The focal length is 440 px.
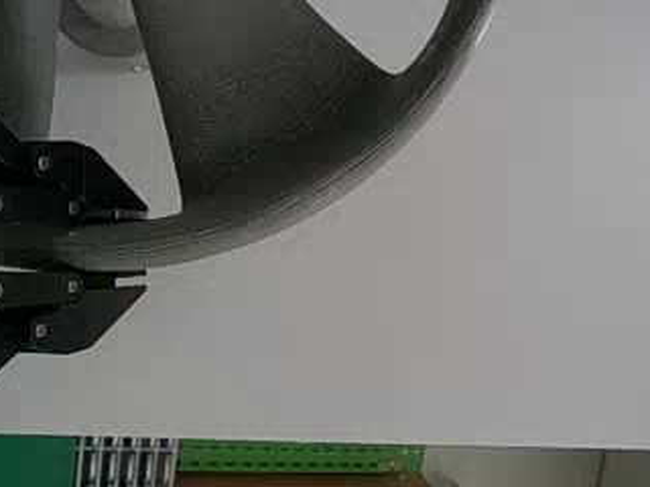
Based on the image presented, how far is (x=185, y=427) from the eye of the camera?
33.5 cm

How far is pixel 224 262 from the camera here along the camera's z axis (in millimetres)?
329

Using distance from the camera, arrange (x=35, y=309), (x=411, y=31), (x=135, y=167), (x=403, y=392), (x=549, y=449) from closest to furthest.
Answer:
1. (x=35, y=309)
2. (x=135, y=167)
3. (x=411, y=31)
4. (x=403, y=392)
5. (x=549, y=449)

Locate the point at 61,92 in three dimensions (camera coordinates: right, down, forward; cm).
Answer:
(-17.8, -10.2, 29.4)

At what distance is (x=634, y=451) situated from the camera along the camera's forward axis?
1651 mm

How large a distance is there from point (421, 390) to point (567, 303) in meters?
0.160

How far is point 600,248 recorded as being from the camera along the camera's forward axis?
1.334ft

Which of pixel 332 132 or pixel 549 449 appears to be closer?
pixel 332 132

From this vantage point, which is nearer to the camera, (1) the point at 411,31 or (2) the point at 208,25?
(2) the point at 208,25

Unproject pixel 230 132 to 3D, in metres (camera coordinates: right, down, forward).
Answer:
(-0.030, -0.036, 0.141)

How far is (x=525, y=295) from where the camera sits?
392 millimetres

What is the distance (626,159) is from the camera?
40.5 cm

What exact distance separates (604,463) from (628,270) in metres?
1.779

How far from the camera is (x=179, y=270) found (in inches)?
12.71

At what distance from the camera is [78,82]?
0.971 ft

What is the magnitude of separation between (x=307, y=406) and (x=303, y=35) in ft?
0.954

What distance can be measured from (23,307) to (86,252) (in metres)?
0.020

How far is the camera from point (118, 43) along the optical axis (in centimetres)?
21.7

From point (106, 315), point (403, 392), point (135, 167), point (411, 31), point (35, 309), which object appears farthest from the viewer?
point (403, 392)

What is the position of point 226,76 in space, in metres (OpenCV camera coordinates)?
(-0.031, -0.053, 0.139)

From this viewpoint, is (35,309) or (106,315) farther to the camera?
(106,315)

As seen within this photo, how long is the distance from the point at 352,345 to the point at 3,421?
0.849 ft

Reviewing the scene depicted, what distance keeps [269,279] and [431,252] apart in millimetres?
137
